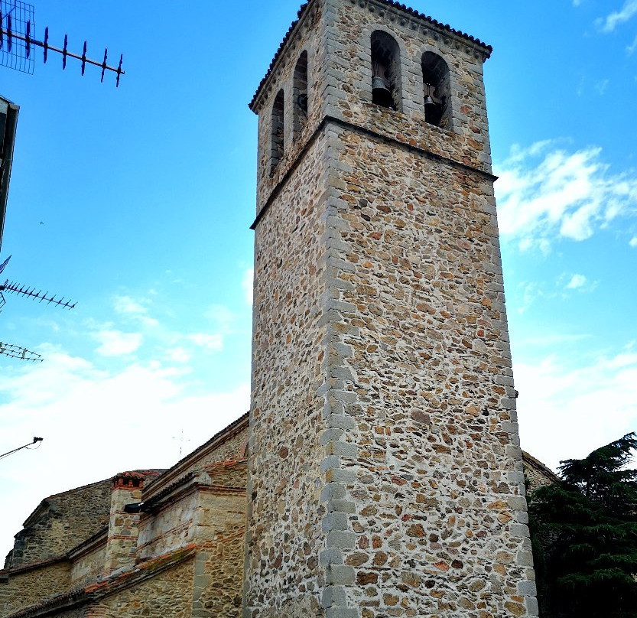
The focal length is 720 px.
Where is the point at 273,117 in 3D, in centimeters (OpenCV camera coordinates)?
(-95, -405, 1515)

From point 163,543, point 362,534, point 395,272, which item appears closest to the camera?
point 362,534

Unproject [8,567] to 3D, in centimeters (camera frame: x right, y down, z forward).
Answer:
(-923, 769, 2138)

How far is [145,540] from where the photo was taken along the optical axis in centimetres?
1495

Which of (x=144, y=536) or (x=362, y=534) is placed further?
(x=144, y=536)

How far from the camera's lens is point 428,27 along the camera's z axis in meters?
14.0

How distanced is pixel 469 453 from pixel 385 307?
2491 mm

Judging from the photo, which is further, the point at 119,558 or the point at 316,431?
the point at 119,558

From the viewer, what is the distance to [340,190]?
37.6ft

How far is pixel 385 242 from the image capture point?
11.4 m

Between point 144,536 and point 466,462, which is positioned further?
point 144,536

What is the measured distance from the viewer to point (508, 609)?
976 cm

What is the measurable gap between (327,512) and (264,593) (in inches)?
89.9

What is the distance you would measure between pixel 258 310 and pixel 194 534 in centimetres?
410

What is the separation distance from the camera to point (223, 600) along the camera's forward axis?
1180cm

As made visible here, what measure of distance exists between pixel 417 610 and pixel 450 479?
1.86 meters

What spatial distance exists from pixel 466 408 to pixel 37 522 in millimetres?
16394

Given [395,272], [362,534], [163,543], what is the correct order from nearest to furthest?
[362,534], [395,272], [163,543]

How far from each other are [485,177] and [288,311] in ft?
14.6

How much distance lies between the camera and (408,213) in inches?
469

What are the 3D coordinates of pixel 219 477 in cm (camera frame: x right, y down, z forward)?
(-177, 300, 1275)

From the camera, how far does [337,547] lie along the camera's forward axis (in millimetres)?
9070

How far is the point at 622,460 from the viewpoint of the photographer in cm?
1526
